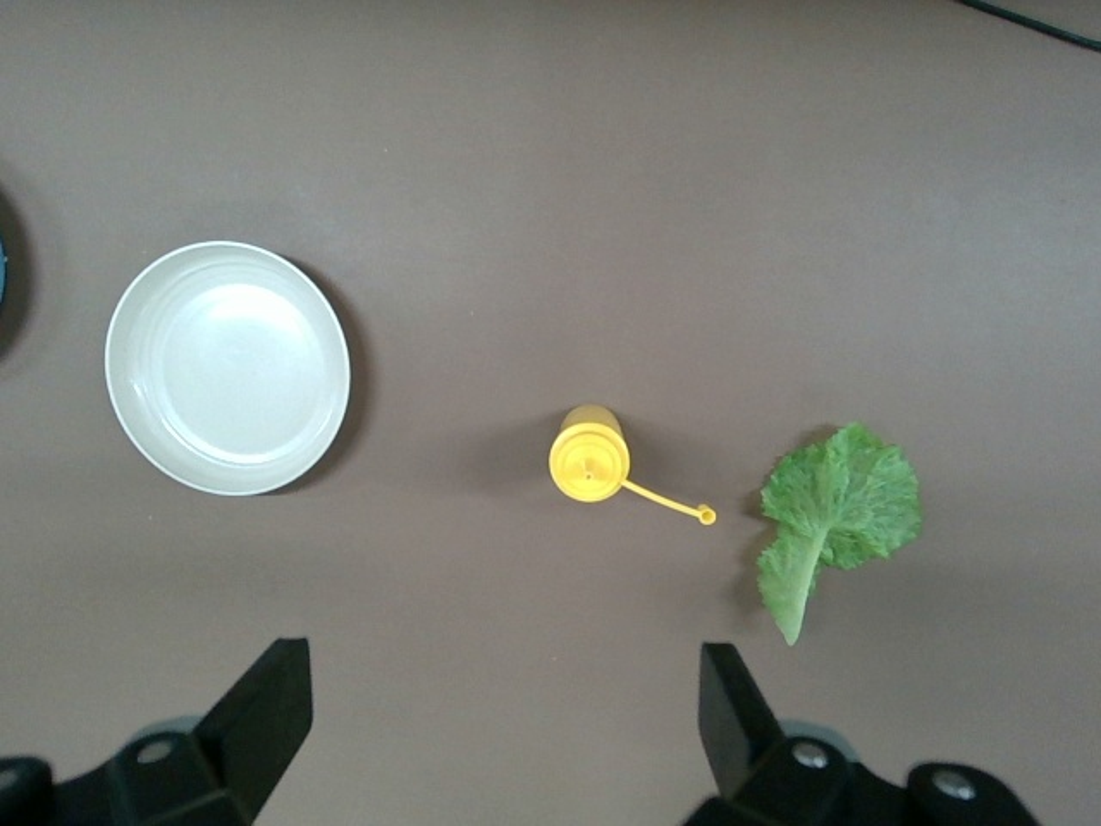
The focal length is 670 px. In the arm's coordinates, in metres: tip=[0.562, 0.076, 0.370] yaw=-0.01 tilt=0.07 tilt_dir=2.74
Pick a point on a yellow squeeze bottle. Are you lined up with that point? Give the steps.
Yellow squeeze bottle: at (590, 456)
Where the gripper would land: (559, 484)
Gap right in the picture ≈ 0.018 m
Gap up in the picture ≈ 0.017 m
Picture right, in the arm's axes = (cos(yaw), sin(yaw)) = (cos(-0.01), sin(-0.01)) = (1.000, -0.010)
Picture up, in the arm's axes = (-sin(yaw), cos(yaw)) = (0.010, 1.000)
Move = gap right · picture right + gap up · picture up = 0.018 · (1.000, -0.010) + 0.017 · (0.010, 1.000) = (0.018, 0.017) m
New position = tip + move = (0.562, 0.076) + (0.018, 0.017) = (0.580, 0.093) m
Length of the move = √(0.018² + 0.017²) = 0.025 m
Lined up (within 0.02 m)? 0.025 ≥ 0.02, so no
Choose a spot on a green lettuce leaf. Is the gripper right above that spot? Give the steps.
Green lettuce leaf: at (843, 499)
Where the gripper would land: (559, 484)
Gap right in the picture ≈ 0.208 m
Gap up in the picture ≈ -0.037 m
Picture right, in the arm's axes = (cos(yaw), sin(yaw)) = (cos(-0.01), sin(-0.01)) = (1.000, -0.010)
Picture up, in the arm's axes = (-sin(yaw), cos(yaw)) = (0.010, 1.000)
Move = gap right · picture right + gap up · picture up = 0.208 · (1.000, -0.010) + (-0.037) · (0.010, 1.000) = (0.208, -0.039) m
New position = tip + move = (0.562, 0.076) + (0.208, -0.039) = (0.770, 0.037) m
Length of the move = √(0.208² + (-0.039)²) = 0.212 m
Lined up (within 0.02 m)? 0.212 ≥ 0.02, so no
